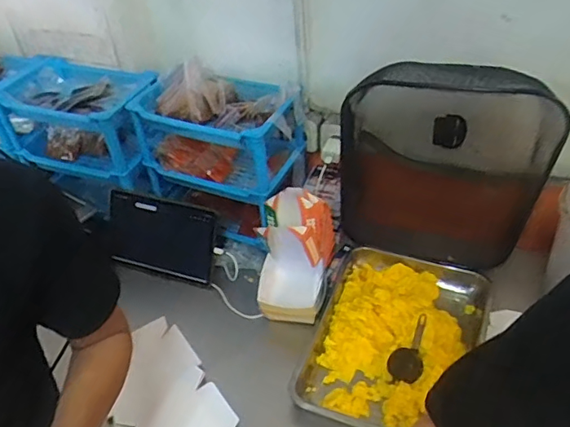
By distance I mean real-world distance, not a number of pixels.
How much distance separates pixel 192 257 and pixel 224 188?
0.17 metres

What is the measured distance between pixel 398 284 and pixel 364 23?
505 millimetres

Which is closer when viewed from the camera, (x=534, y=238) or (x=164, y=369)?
(x=164, y=369)

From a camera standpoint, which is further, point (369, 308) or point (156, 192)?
point (156, 192)

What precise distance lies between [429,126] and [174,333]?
2.151 ft

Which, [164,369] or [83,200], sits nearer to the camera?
[164,369]

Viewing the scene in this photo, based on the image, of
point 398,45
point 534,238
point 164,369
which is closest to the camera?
point 164,369

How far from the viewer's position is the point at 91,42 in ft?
3.73

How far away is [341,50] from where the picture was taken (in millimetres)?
1078

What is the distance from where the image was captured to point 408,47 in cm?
102.6

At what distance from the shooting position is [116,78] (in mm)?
1155

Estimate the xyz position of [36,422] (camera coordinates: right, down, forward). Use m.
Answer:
(-0.320, 0.269, 0.662)

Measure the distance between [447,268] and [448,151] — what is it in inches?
9.49

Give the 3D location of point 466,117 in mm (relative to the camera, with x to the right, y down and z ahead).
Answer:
(342, -180, 968)

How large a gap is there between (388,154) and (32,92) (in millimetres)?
802

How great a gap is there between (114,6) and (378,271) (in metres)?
0.77

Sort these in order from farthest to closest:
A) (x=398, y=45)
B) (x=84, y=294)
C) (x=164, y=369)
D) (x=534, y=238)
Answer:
1. (x=534, y=238)
2. (x=398, y=45)
3. (x=164, y=369)
4. (x=84, y=294)

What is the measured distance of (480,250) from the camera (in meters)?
1.24

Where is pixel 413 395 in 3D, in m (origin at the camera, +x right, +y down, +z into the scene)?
(0.213, 0.302, 0.846)

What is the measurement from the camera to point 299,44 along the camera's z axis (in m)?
1.06

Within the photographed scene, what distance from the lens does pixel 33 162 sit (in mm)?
1169

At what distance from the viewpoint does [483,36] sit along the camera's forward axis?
1.00m

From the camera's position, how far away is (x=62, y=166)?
1.17 meters
